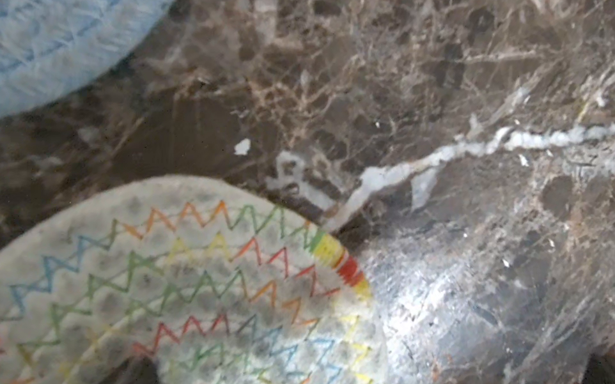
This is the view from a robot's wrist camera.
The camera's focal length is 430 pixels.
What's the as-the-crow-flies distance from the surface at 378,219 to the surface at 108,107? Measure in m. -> ~0.075 m
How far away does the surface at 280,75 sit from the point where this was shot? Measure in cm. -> Somewhere near 11.3 cm.
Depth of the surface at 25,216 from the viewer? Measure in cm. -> The depth is 10.3 cm.
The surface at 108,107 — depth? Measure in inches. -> Maybe 4.1 in.
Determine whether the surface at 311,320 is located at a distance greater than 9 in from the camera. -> No.
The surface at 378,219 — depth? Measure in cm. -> It's roughly 12.8 cm from the lens.
